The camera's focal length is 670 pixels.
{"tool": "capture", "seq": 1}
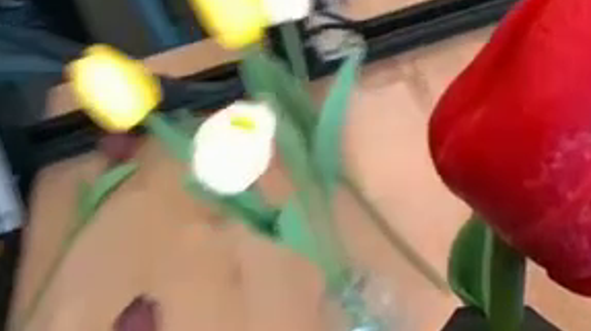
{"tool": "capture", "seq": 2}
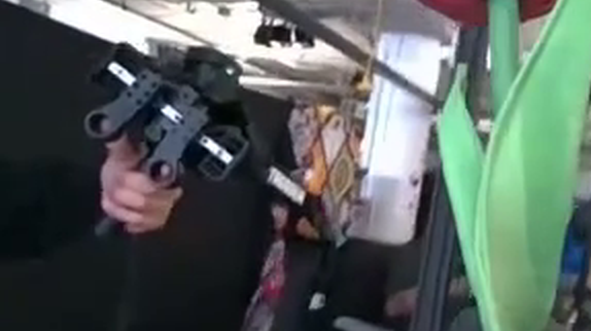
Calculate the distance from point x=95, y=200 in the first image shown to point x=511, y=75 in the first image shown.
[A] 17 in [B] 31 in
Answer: B
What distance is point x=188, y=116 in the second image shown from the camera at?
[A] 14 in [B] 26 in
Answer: B
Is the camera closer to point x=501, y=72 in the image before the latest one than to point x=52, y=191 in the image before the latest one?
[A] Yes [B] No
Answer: A
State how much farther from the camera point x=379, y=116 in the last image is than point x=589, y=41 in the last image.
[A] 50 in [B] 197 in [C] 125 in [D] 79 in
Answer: B
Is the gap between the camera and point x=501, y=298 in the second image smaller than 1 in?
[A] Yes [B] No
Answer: B
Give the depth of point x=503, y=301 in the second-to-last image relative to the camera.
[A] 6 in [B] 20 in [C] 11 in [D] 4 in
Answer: D
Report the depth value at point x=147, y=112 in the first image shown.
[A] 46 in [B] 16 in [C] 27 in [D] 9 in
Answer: B
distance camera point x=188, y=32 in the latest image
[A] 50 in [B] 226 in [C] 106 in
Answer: B
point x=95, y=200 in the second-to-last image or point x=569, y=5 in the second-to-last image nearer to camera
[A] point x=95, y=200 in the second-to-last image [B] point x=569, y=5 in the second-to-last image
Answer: B
